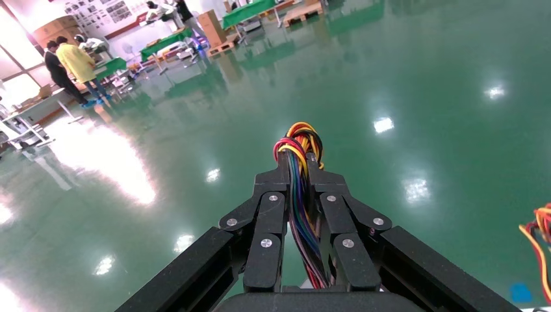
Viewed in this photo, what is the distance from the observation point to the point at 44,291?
2022mm

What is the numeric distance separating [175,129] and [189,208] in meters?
1.82

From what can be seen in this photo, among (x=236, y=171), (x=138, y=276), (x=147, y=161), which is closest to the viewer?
(x=138, y=276)

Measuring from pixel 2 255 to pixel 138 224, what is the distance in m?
1.54

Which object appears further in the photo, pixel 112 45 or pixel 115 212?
pixel 112 45

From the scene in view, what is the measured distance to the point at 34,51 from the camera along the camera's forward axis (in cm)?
757.3

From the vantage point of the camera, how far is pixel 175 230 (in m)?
2.07

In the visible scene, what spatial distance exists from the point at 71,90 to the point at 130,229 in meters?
6.92

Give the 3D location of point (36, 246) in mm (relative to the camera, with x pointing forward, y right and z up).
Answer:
(2577, -2220, -802)

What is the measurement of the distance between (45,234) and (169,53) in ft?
21.87

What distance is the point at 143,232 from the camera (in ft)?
7.17

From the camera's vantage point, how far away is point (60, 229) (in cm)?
267.5

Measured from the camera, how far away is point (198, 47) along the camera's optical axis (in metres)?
7.62

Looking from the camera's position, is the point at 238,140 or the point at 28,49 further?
the point at 28,49

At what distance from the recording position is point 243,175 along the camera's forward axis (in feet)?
7.66

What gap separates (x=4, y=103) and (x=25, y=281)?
229.69 inches

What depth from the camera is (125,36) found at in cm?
783.6

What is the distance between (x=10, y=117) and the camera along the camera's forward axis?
229.52 inches

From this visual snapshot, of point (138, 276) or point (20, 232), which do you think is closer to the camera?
point (138, 276)

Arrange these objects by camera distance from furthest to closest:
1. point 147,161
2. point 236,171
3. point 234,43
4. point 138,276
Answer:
point 234,43
point 147,161
point 236,171
point 138,276

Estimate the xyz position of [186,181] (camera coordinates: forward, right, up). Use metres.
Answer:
(2.579, -0.834, -0.203)

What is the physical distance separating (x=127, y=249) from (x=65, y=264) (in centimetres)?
57.5

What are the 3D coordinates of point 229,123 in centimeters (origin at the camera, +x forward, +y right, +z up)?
(327.4, -55.5, 40.3)
